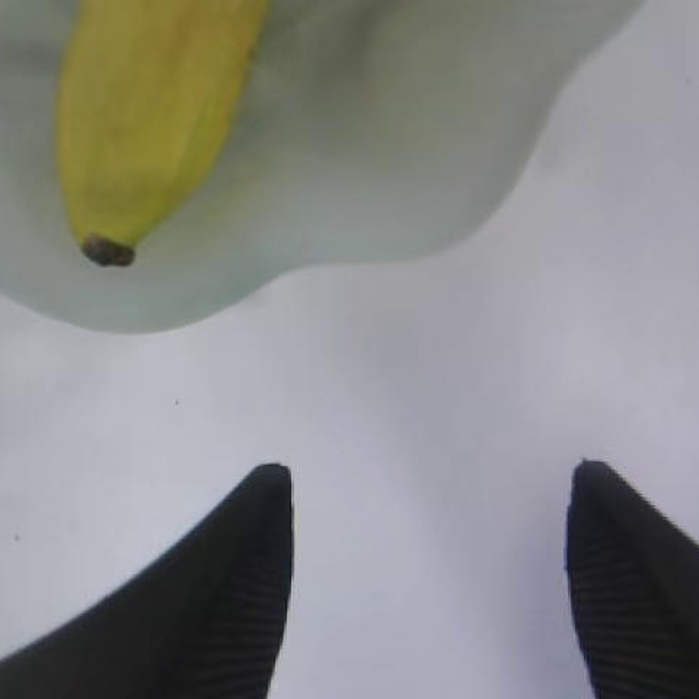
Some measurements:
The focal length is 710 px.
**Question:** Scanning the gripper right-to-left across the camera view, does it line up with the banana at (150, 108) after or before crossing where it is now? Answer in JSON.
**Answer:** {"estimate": "after"}

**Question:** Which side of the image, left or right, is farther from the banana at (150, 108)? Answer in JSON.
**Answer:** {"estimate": "right"}

